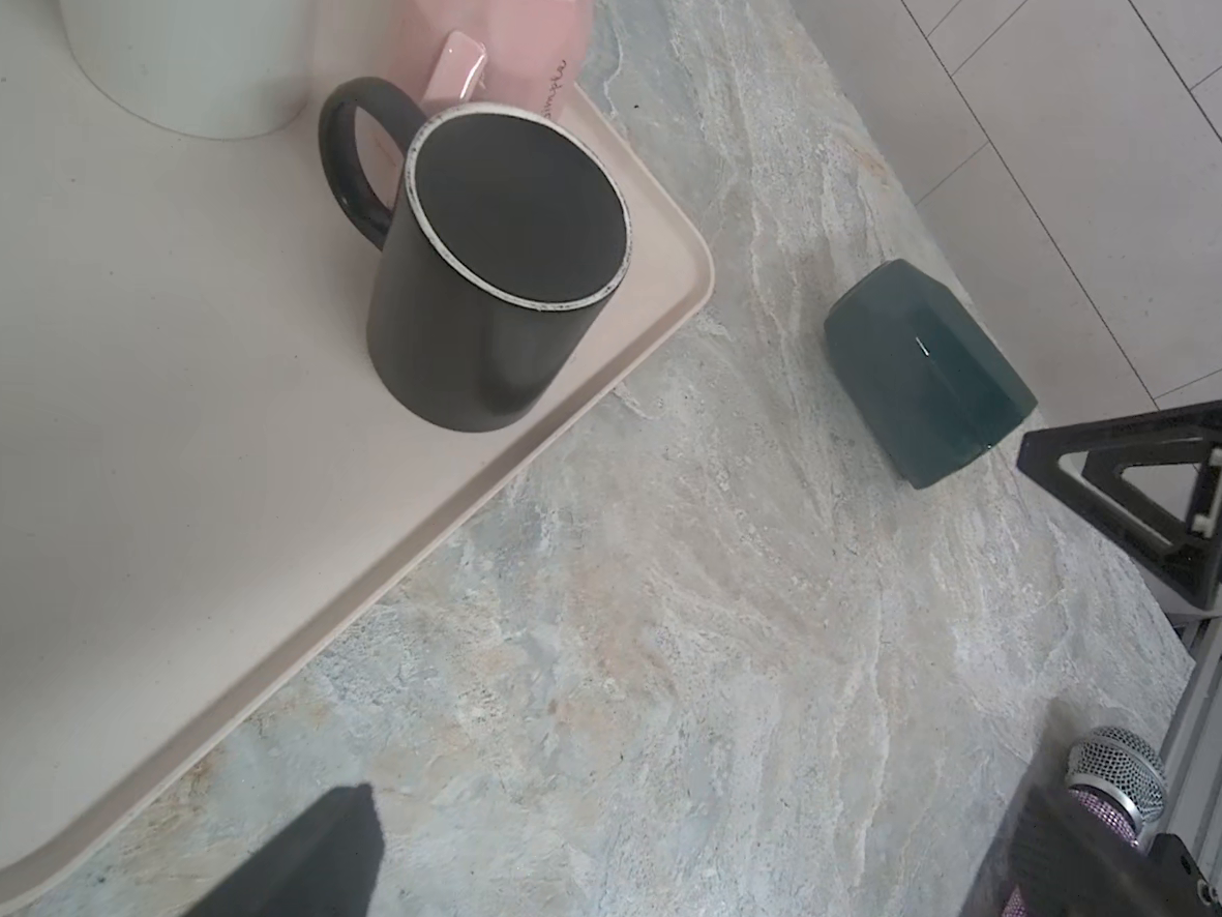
width of the black mug at (506, 246), in centimeters? Roughly is fine. -> 9
Which lies at a shorter distance from the camera: the black mug at (506, 246) or the pink mug at (493, 39)? -> black mug
